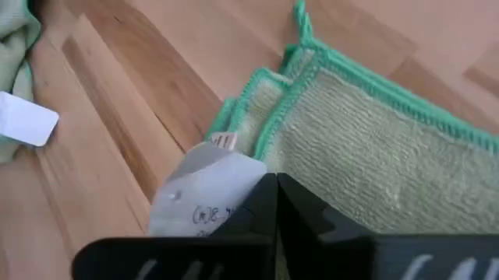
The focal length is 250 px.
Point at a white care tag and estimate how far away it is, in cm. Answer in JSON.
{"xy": [28, 120], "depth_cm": 22.8}
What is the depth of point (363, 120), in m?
0.12
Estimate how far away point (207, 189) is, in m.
0.10
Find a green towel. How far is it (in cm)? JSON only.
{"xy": [19, 24], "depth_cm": 25.7}
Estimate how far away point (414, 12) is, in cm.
11.9
